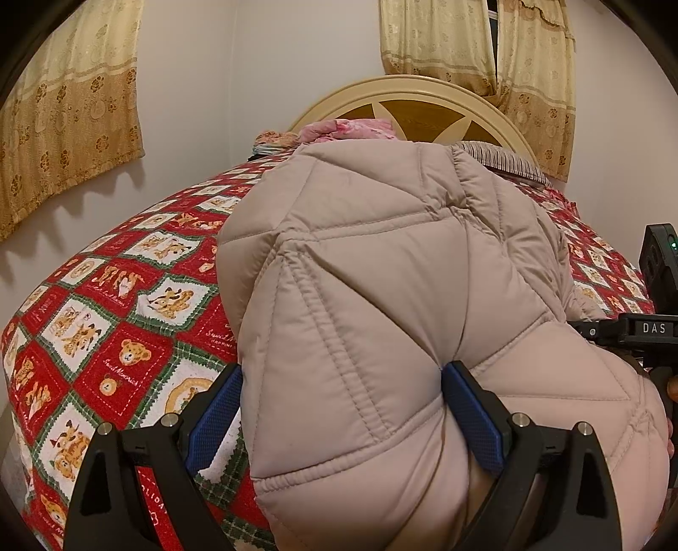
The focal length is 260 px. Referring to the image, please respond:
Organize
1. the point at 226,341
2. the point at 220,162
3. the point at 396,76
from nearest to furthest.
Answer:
the point at 226,341, the point at 396,76, the point at 220,162

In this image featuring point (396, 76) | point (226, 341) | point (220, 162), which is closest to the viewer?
point (226, 341)

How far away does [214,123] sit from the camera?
152.1cm

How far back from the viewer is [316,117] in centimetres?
153.2

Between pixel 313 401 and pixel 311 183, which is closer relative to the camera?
pixel 313 401

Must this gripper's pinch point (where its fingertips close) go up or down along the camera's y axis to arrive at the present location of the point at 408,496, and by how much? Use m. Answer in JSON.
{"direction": "down", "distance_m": 0.033}

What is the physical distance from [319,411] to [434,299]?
69 mm

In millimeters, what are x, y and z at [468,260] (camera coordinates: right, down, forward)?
(66, -19, 129)

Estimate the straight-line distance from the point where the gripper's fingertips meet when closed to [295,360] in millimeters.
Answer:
48

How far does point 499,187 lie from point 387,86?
1.724 meters

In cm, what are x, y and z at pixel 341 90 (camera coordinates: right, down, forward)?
(-2.5, -139.6, 138.3)

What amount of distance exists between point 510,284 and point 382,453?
0.115 meters

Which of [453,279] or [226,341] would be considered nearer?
[453,279]

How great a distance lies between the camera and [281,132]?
1586 millimetres

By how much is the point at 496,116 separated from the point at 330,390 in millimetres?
1952

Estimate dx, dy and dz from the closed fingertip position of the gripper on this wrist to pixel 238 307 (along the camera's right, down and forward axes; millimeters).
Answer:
(-56, -29, 1)

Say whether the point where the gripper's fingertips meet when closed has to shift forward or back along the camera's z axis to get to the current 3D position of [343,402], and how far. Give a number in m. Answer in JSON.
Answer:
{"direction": "back", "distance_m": 0.049}

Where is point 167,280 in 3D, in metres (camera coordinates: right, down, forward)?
(-0.217, -0.019, 0.266)

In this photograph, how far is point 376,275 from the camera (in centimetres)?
10.4

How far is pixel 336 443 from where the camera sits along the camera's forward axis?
7.6cm

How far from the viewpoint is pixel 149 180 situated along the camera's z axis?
1.152 meters

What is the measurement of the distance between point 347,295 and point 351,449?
0.182 feet

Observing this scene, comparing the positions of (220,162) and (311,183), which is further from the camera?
(220,162)

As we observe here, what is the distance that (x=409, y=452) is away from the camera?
7.7 cm

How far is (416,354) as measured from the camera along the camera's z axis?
10.1cm

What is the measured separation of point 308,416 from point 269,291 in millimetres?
50

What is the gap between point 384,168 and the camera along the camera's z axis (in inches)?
5.60
